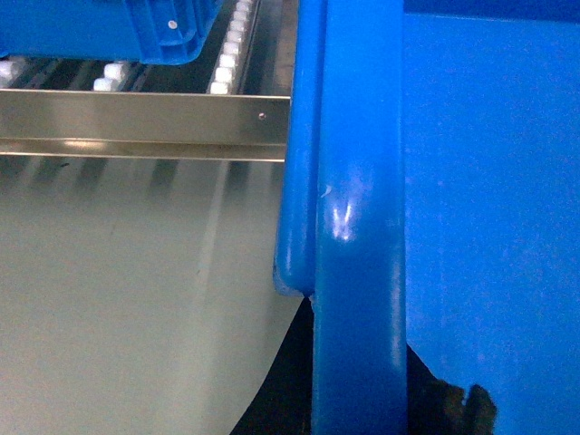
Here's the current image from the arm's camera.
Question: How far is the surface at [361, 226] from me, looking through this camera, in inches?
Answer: 2.6 in

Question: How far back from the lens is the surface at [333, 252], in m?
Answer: 0.065 m

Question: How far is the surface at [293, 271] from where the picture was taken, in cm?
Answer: 7.0 cm

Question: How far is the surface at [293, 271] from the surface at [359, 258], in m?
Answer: 0.013 m

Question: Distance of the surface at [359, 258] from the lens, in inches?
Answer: 2.5 in

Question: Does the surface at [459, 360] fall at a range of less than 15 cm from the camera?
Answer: no

